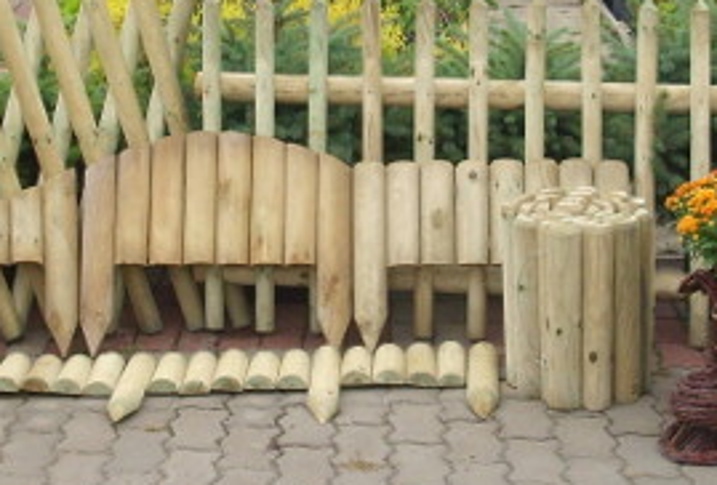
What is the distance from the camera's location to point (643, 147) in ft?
22.4

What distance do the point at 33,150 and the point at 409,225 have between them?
59.3 inches

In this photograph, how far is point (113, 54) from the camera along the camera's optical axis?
6867 mm

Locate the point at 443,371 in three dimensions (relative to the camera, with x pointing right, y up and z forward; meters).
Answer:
(0.30, -0.46, 6.60)

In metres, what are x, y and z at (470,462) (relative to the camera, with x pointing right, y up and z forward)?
(0.36, -0.70, 6.00)

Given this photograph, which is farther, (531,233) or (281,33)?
(281,33)

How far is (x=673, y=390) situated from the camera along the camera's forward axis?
641 cm

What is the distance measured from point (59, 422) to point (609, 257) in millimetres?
1952

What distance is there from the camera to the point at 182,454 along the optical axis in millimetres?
6099

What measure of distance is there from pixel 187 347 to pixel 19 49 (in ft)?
4.22

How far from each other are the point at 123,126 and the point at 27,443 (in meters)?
1.37

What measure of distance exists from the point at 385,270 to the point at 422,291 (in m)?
0.21

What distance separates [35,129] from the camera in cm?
689

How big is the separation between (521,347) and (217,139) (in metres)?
1.41

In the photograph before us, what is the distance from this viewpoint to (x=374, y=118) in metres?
6.95

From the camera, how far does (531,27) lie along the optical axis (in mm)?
6834

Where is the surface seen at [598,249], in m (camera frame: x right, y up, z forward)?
(0.80, -0.02, 6.18)

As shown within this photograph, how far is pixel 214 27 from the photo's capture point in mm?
6925

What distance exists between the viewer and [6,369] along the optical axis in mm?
6637
